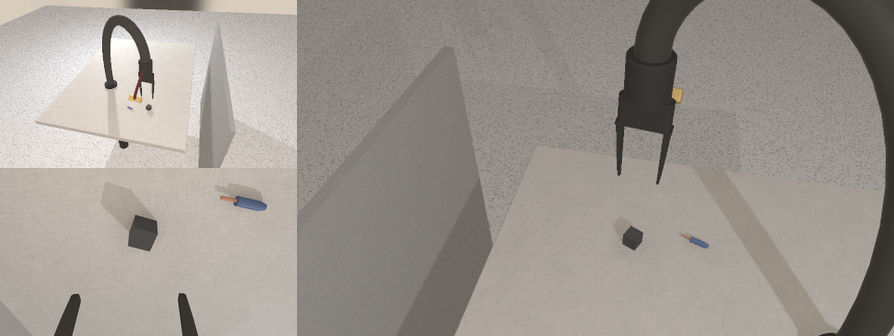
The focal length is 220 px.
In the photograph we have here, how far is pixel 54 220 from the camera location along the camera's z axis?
24.8 centimetres

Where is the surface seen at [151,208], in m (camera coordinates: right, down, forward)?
(0.003, -0.048, 0.239)

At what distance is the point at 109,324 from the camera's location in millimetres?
392

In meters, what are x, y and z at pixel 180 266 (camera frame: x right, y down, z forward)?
(0.044, 0.020, 0.298)

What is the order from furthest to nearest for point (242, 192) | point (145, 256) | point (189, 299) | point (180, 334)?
point (180, 334), point (189, 299), point (145, 256), point (242, 192)

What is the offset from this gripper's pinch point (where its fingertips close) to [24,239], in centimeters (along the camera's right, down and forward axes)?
(-14.0, -4.4, 12.8)

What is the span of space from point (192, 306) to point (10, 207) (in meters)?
0.292

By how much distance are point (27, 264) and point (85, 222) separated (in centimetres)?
11.2

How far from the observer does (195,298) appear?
0.346m

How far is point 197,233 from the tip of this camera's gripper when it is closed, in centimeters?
15.4

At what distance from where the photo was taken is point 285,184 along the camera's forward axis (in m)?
0.223

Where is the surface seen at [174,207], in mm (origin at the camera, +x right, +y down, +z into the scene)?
(29, -49, 239)

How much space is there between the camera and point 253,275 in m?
0.313

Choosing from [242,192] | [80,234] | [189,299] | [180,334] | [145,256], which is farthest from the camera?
[180,334]

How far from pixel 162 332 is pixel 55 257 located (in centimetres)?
24.7

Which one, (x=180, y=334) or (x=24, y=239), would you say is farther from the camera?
(x=180, y=334)

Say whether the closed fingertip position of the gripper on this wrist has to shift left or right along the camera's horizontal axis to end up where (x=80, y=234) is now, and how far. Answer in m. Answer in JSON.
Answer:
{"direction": "left", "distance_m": 0.070}

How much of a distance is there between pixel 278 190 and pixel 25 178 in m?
0.260

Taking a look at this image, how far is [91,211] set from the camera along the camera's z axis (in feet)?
0.791

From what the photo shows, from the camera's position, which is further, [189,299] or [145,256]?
[189,299]

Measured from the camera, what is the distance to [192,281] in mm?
319

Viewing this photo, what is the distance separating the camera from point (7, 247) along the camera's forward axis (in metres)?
0.273

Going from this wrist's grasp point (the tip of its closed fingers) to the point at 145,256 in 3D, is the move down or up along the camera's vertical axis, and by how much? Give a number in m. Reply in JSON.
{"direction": "up", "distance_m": 0.022}

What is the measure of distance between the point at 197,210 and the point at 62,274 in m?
0.203

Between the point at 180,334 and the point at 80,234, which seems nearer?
the point at 80,234

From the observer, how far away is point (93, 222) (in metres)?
0.250

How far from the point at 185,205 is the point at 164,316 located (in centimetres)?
21.7
